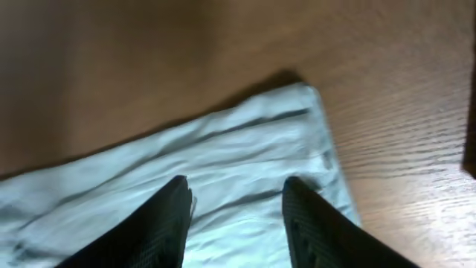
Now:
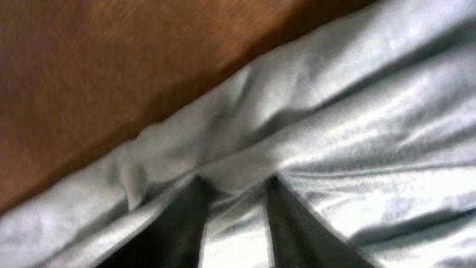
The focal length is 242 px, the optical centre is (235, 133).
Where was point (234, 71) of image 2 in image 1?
[203, 113]
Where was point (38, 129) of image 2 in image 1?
[123, 117]
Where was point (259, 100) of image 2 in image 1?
[208, 125]
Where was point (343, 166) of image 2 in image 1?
[235, 159]
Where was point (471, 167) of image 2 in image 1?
[278, 168]
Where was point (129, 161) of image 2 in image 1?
[156, 139]
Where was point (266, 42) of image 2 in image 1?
[214, 107]
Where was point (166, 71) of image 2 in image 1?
[180, 108]
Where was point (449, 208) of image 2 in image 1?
[274, 187]
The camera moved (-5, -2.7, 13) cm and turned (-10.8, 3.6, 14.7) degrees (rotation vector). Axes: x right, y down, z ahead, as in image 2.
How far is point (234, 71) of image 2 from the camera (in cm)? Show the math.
Same point in image 1: (203, 113)
Lens distortion: small
Without the rotation = (203, 113) rotated by (10.8, -3.6, -14.7) degrees = (176, 77)
Disparity in x = 176 - 234 = -58 px
Pixels from centre = 176 - 235 = -59 px
Depth = (focal length · move right - pixels from centre · move ahead) / disparity = (242 · (-5) - (-59) · 13) / (-58) = (-1210 - (-767)) / (-58) = -443 / (-58) = 7.6 cm
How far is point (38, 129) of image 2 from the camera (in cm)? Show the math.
Same point in image 1: (123, 117)
Lens distortion: small
Without the rotation = (123, 117) rotated by (10.8, -3.6, -14.7) degrees = (95, 102)
Disparity in x = 95 - 38 = 57 px
Pixels from centre = 95 - 235 = -140 px
Depth = (focal length · move right - pixels from centre · move ahead) / disparity = (242 · (-5) - (-140) · 13) / 57 = (-1210 - (-1820)) / 57 = 610 / 57 = 10.7 cm
